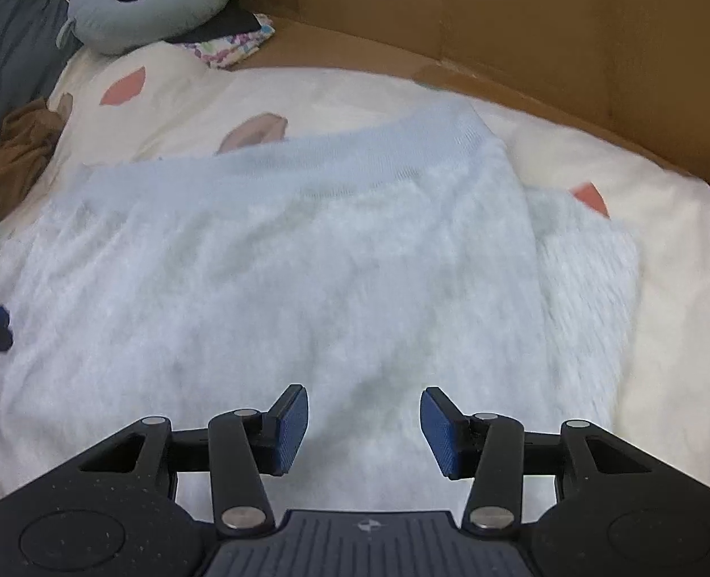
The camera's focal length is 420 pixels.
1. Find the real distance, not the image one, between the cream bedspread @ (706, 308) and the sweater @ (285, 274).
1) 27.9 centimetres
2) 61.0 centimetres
1)
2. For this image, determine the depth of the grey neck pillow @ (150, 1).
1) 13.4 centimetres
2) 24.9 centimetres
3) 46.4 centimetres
3)
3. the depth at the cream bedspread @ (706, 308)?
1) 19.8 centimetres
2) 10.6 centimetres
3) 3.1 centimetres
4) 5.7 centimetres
1)
